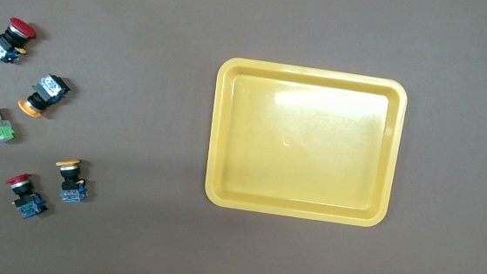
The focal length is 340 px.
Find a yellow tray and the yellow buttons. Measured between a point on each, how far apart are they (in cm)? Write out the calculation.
Yellow tray: at (306, 153), depth ≈ 62.5 cm
Yellow buttons: at (44, 96), depth ≈ 59.3 cm
Difference across the image ≈ 47.6 cm
Depth difference = 62.5 - 59.3 = 3.2 cm
Total distance = sqrt(difference across the image^2 + depth difference^2) = sqrt(47.6^2 + 3.2^2) = 47.7 cm
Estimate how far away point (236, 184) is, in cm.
63.5
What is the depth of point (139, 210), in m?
0.647
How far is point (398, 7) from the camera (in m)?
0.585
